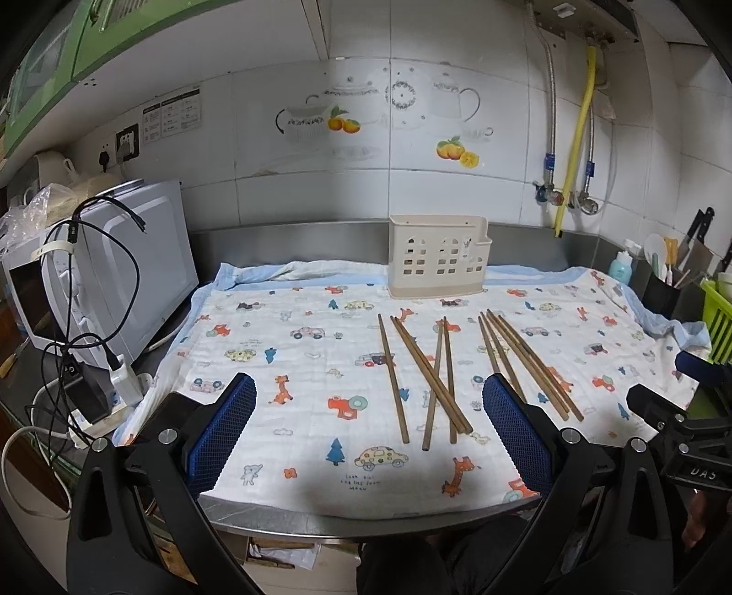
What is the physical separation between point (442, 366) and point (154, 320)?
1.565 ft

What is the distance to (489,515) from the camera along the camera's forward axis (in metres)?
0.183

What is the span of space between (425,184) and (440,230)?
0.166 meters

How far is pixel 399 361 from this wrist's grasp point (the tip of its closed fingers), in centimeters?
25.3

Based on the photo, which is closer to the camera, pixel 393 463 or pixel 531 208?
pixel 393 463

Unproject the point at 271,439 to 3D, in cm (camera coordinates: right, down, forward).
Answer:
(-10.5, 15.2, 25.9)

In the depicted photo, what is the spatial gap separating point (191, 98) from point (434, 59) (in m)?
0.533

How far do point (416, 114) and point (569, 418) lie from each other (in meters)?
0.593

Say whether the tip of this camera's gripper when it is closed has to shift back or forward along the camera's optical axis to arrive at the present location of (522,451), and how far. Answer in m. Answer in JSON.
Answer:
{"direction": "back", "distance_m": 0.059}

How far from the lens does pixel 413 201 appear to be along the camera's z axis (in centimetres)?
58.2

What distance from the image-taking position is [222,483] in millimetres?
203

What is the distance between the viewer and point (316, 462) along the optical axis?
240mm

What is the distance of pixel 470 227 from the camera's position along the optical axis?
0.461m

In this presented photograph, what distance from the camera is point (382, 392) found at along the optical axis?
32.5 cm

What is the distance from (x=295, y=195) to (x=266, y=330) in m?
0.297

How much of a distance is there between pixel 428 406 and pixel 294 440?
6.11 inches

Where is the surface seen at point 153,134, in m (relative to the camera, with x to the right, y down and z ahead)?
(-0.508, -0.379, 0.429)

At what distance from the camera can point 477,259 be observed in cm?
50.3

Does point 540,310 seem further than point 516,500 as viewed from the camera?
Yes

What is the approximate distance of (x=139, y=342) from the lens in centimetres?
34.0

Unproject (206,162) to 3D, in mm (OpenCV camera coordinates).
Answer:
(-358, -293, 493)

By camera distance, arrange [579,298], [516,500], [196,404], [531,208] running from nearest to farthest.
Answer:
1. [516,500]
2. [196,404]
3. [579,298]
4. [531,208]

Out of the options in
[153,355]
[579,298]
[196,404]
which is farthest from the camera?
[579,298]

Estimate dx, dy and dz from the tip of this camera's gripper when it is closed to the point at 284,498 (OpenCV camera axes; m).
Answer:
(-0.077, 0.150, 0.070)

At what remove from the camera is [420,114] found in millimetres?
487

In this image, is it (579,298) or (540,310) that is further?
(579,298)

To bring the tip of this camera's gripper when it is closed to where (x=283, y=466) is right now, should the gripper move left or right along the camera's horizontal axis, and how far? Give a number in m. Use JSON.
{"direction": "left", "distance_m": 0.084}
